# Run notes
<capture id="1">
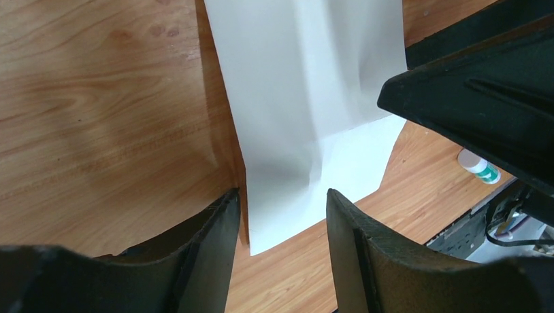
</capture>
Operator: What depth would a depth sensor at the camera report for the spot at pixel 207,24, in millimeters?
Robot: 110 millimeters
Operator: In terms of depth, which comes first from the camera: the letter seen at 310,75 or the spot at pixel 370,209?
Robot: the letter seen at 310,75
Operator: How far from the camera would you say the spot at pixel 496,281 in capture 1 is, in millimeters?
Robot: 35 millimeters
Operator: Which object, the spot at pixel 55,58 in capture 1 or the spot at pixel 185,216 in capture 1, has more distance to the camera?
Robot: the spot at pixel 185,216 in capture 1
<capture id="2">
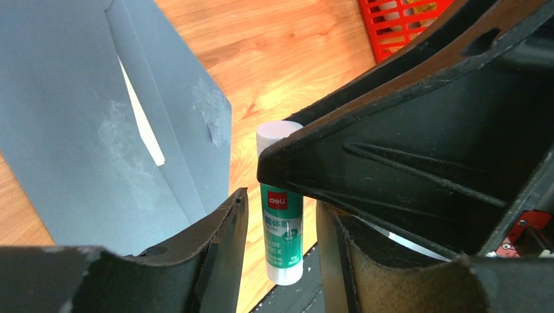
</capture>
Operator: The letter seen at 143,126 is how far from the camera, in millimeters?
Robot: 246 millimeters
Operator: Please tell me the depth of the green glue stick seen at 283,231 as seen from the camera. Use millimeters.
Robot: 130 millimeters
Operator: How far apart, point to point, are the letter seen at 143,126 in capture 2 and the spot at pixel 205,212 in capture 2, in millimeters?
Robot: 99 millimeters
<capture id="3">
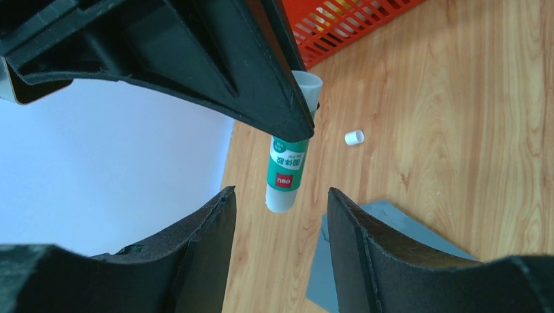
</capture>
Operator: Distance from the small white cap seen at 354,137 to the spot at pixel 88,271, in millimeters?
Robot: 417 millimeters
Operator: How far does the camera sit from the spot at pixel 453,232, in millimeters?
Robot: 308 millimeters
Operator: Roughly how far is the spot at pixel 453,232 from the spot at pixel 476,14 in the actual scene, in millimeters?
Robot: 262 millimeters
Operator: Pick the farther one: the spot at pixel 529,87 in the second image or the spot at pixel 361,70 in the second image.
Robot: the spot at pixel 361,70 in the second image
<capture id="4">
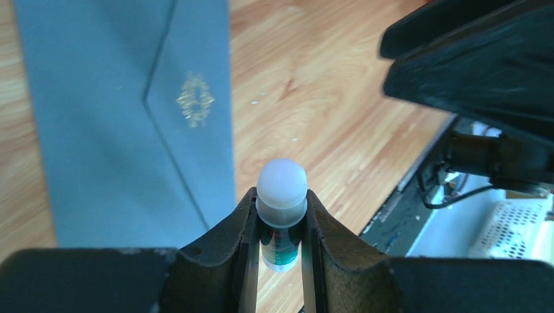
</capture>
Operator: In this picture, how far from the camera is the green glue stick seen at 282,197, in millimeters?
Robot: 95 millimeters
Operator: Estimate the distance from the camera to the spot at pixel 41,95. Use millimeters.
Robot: 144 millimeters
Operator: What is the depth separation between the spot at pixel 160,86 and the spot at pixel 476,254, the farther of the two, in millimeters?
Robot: 445 millimeters
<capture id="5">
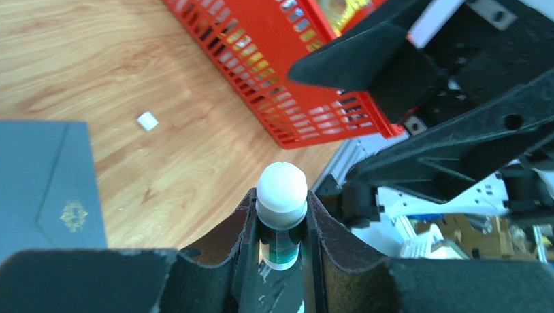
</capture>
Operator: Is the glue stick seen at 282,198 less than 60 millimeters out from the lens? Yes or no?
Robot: no
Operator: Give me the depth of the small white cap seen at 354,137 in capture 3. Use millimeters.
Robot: 431 millimeters
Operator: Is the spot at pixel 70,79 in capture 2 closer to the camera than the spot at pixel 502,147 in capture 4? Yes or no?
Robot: yes
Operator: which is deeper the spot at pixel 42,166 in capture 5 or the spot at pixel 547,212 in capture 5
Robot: the spot at pixel 547,212 in capture 5
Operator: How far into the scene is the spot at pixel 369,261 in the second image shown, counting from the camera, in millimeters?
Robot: 64 millimeters
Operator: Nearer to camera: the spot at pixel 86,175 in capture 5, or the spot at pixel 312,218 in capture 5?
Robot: the spot at pixel 312,218 in capture 5
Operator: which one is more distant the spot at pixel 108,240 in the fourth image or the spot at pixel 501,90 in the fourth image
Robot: the spot at pixel 108,240 in the fourth image
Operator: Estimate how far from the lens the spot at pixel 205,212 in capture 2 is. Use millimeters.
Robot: 288 millimeters
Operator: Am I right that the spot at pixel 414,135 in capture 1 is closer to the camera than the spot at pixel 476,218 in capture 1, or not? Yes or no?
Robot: yes
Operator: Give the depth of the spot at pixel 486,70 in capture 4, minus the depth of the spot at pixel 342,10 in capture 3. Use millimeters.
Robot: -338 millimeters
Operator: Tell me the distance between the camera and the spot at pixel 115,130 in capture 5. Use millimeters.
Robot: 386 millimeters
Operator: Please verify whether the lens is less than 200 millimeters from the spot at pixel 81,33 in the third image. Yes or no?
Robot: yes
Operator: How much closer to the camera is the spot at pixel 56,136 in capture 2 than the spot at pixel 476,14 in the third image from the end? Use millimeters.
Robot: 140 millimeters
